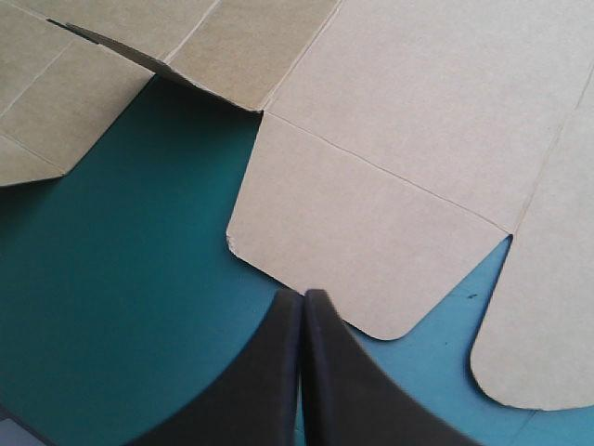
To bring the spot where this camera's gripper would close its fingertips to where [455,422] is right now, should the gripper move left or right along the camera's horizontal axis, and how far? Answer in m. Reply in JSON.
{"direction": "right", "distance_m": 0.082}

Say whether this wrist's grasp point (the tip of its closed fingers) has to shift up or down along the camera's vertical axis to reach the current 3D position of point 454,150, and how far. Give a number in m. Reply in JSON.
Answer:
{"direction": "up", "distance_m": 0.066}

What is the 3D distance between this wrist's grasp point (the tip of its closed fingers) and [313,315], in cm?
2.2

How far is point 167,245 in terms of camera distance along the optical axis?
0.294 meters

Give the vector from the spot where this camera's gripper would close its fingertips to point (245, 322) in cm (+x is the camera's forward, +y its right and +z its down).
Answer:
(14.9, -3.1, 4.0)

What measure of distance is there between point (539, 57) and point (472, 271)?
171mm

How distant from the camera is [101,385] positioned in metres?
0.264

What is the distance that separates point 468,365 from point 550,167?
0.137 meters

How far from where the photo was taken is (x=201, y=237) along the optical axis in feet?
0.967

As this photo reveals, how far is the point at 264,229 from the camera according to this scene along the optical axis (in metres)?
0.293

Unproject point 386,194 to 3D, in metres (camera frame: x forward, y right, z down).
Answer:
(0.296, 0.058, -0.004)

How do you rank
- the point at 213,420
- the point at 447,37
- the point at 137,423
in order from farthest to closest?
the point at 447,37 → the point at 137,423 → the point at 213,420

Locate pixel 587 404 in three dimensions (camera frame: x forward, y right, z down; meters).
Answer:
(0.240, 0.152, 0.106)

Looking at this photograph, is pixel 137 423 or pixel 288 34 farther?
pixel 288 34

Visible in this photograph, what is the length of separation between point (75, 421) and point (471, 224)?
0.256 metres

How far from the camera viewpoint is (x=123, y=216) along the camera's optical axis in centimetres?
30.5

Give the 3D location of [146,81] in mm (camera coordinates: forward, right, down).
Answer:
(349, -113, -91)

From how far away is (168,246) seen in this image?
29.4 centimetres

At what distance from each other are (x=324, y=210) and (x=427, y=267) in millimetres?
72

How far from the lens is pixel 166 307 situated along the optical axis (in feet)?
0.915

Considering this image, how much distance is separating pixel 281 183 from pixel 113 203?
0.373 ft

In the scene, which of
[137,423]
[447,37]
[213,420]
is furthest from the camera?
[447,37]

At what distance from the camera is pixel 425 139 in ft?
1.016

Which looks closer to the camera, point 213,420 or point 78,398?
point 213,420

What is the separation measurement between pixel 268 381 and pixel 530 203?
0.259 m

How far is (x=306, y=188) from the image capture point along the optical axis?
0.990 ft

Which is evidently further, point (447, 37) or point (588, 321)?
point (447, 37)
